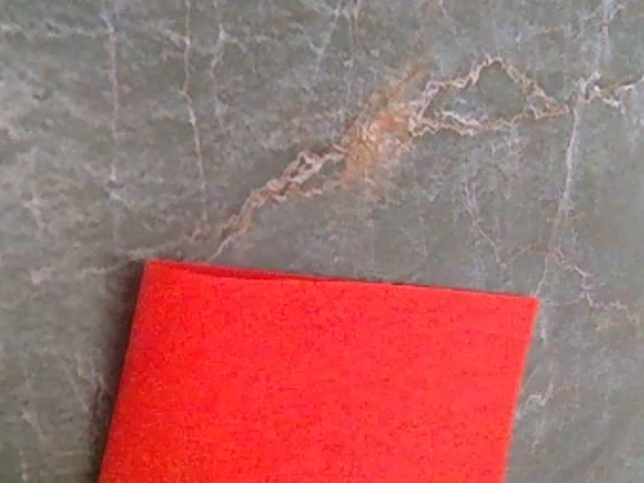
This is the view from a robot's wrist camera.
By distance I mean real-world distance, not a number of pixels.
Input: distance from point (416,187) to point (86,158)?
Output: roughly 5.6 cm
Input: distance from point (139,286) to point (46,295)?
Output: roughly 1.1 cm
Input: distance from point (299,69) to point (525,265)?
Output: roughly 7.2 cm
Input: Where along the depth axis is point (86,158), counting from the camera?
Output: roughly 6.8 cm
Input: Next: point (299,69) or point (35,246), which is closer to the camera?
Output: point (35,246)
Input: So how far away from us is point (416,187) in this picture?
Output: roughly 11.2 cm
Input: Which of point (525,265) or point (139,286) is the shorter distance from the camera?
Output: point (139,286)
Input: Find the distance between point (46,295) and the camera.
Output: roughly 6.7 cm
